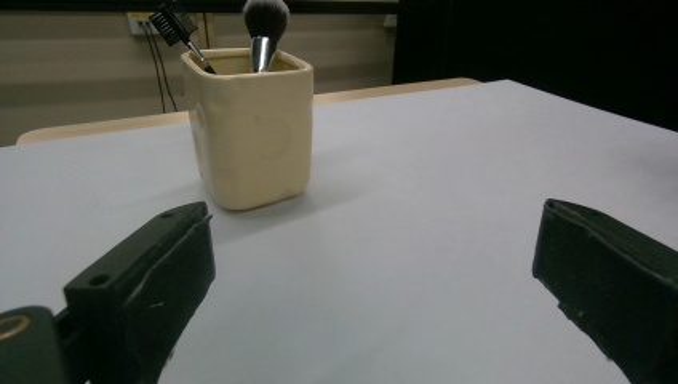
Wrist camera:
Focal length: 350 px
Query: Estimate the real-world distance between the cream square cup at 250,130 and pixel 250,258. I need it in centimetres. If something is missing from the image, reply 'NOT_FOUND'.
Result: 8.8 centimetres
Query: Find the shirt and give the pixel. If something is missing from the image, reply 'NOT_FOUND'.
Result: NOT_FOUND
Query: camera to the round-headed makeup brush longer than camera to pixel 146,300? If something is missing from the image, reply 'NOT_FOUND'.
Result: Yes
